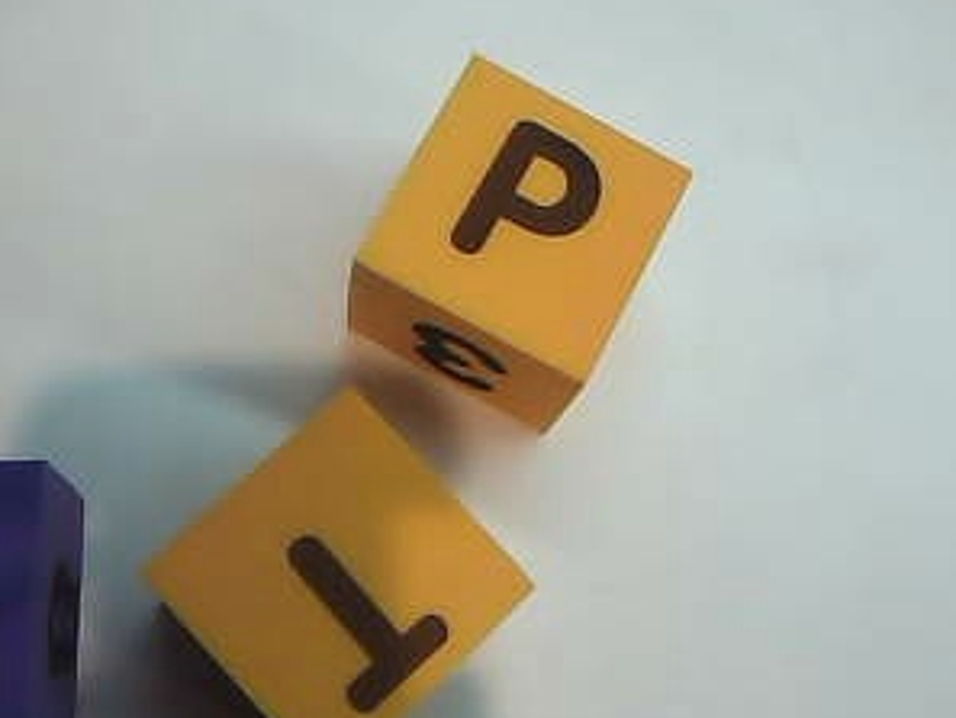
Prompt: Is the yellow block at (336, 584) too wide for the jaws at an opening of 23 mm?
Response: yes

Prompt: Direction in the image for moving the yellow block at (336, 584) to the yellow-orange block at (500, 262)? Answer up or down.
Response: up

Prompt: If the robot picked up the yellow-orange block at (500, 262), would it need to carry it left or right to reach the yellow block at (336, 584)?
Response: left

